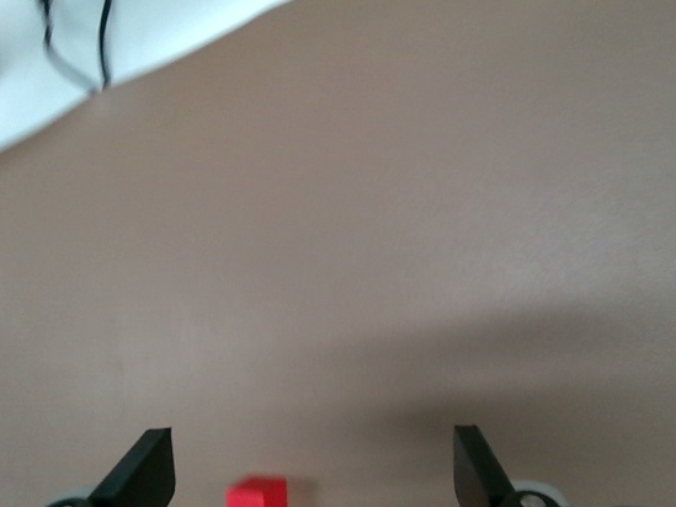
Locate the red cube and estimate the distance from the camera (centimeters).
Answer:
(256, 506), 35.8 centimeters

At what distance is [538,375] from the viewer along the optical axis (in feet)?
1.028

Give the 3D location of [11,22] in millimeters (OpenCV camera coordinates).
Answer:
(-384, -271, 566)

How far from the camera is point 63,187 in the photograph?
0.511 meters

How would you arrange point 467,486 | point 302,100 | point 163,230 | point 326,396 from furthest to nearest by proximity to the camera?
point 163,230 → point 302,100 → point 326,396 → point 467,486

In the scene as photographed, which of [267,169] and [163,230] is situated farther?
[163,230]

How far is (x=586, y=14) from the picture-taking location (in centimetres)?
31.8

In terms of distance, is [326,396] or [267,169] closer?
[326,396]

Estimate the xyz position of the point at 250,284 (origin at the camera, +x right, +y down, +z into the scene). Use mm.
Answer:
(-74, 27, 408)

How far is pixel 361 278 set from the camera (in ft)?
1.208

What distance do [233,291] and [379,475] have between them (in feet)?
0.628

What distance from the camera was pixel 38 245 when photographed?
0.520m

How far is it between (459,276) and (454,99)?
0.130 metres

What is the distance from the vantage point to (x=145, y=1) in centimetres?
48.2

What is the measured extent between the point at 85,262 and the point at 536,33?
0.457m

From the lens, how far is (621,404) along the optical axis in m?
0.293

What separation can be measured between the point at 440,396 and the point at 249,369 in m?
0.162

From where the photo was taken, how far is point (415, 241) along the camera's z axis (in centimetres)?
35.4
